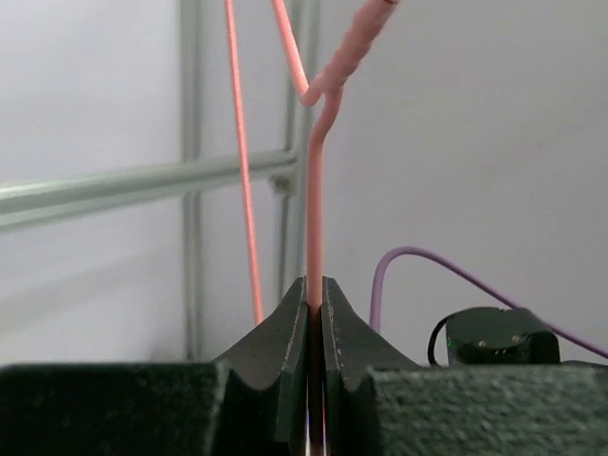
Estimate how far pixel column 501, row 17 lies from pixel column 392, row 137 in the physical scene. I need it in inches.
8.4

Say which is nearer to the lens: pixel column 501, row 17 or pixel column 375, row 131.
pixel column 501, row 17

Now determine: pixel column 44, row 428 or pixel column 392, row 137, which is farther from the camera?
pixel column 392, row 137

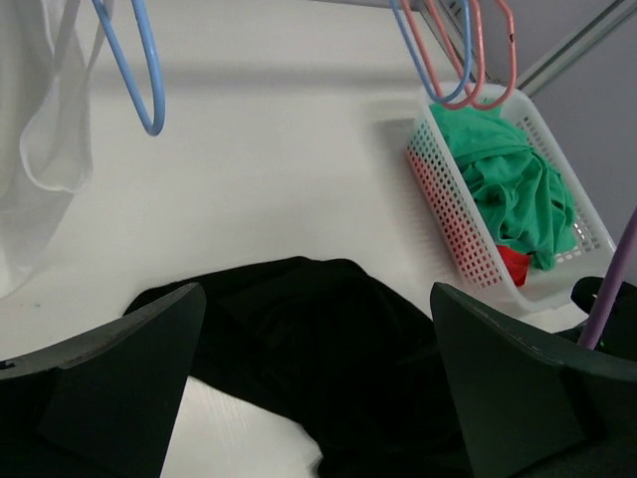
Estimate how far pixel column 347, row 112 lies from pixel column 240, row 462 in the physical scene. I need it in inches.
19.9

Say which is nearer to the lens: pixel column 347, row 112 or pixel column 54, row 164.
pixel column 54, row 164

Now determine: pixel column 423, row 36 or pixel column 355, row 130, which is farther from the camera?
pixel column 423, row 36

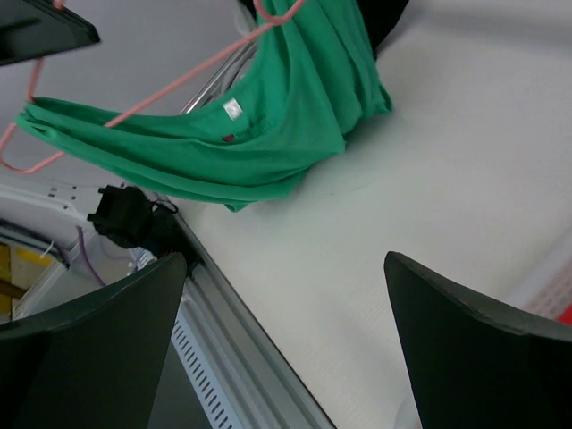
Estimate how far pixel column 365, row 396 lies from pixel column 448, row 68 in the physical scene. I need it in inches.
17.5

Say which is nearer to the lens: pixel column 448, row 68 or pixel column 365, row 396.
pixel column 365, row 396

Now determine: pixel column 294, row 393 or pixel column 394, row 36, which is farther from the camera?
pixel column 394, row 36

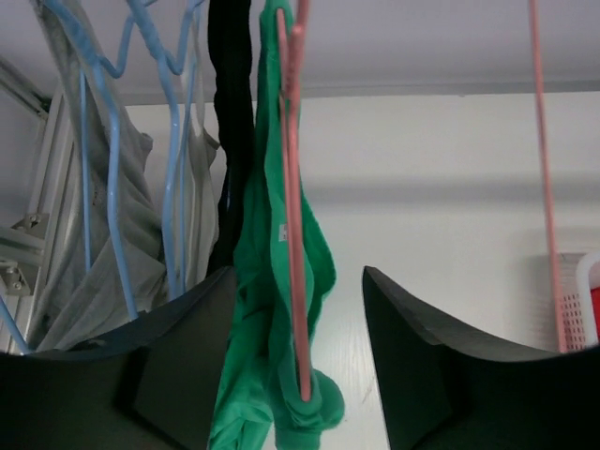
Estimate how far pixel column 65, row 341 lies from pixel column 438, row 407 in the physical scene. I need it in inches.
9.1

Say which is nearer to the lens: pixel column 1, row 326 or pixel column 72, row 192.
pixel column 1, row 326

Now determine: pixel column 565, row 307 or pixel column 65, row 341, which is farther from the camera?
pixel column 565, row 307

